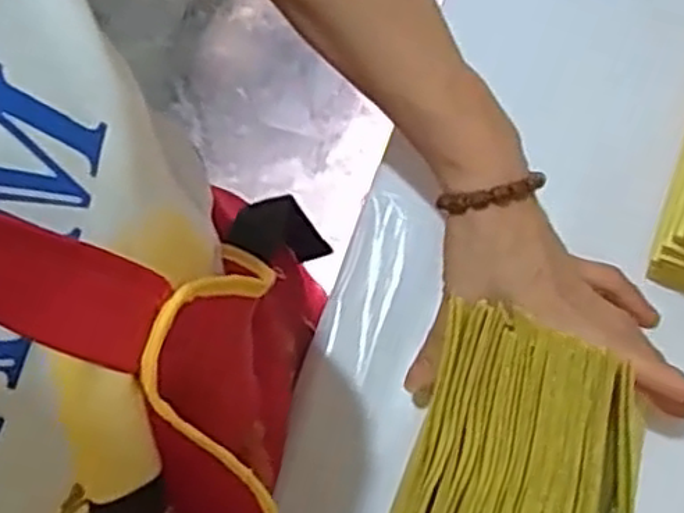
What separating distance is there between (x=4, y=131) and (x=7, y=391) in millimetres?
56

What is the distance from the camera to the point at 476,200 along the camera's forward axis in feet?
1.290

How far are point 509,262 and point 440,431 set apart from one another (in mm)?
95

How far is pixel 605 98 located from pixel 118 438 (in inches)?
17.86

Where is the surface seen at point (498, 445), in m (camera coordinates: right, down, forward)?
(0.062, 0.075, 0.333)

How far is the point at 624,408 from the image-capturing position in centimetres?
34.4

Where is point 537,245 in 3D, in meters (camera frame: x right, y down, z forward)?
(0.093, -0.005, 0.398)

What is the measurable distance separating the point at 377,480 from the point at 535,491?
147 mm

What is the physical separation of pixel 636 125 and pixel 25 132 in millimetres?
468

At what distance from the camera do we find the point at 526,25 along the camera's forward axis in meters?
0.576

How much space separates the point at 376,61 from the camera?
0.389 m

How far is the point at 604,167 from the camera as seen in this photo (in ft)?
1.903

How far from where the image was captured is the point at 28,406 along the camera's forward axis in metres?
0.194

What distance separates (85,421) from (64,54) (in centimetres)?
8.6

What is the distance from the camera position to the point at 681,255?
0.419 meters

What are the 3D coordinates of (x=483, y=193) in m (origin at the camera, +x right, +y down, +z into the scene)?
(0.066, -0.029, 0.391)

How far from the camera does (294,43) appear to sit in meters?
1.463

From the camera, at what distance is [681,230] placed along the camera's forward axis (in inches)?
15.68
